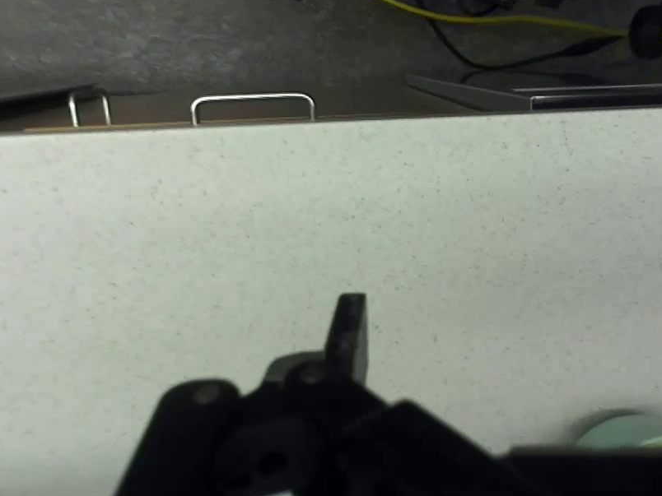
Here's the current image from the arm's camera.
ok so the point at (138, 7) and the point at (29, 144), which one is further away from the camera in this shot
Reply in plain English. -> Out of the point at (138, 7) and the point at (29, 144), the one further from the camera is the point at (138, 7).
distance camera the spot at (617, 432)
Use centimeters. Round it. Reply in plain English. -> The range from the camera to the spot at (617, 432) is 47 cm.
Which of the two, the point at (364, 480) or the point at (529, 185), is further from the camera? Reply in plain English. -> Of the point at (364, 480) and the point at (529, 185), the more remote from the camera is the point at (529, 185).
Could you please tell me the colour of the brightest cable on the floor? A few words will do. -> Bright yellow
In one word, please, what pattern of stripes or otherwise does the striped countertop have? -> Speckled
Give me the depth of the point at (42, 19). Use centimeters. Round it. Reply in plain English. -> From the viewpoint of this photo, the point at (42, 19) is 127 cm away.
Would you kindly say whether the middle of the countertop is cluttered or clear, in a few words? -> It is clear
